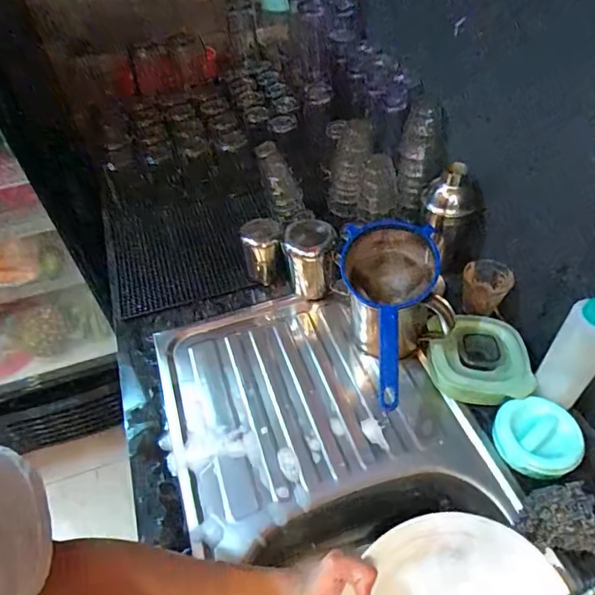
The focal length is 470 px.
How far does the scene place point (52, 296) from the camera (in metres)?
1.337

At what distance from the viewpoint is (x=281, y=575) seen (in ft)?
1.398

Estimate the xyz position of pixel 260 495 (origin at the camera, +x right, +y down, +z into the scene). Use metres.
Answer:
(-0.046, 0.248, 0.596)

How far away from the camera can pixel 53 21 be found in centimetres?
119.6

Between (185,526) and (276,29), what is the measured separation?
1137 millimetres

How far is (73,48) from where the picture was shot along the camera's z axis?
3.911 feet

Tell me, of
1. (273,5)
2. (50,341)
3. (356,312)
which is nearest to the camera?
(356,312)

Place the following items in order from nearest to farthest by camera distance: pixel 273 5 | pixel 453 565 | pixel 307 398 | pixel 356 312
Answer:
pixel 453 565 → pixel 307 398 → pixel 356 312 → pixel 273 5

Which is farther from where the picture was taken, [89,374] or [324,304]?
[89,374]

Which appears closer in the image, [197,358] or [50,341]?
[197,358]

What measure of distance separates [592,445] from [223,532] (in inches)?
18.99

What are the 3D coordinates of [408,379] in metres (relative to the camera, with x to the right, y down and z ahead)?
(0.168, 0.124, 0.721)

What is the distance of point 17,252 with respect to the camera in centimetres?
114.3

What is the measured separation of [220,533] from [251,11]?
112.8 centimetres

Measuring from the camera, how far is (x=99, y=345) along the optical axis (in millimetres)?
1429

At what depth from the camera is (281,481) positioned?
0.603 m

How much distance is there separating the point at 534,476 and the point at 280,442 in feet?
1.065

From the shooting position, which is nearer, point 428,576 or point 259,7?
point 428,576

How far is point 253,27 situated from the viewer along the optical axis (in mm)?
1222

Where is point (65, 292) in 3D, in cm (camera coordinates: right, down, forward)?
(-65.4, -1.5, 133.3)

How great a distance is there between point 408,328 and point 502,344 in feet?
0.442

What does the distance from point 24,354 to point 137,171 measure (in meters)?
0.703

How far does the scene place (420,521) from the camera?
0.437 metres
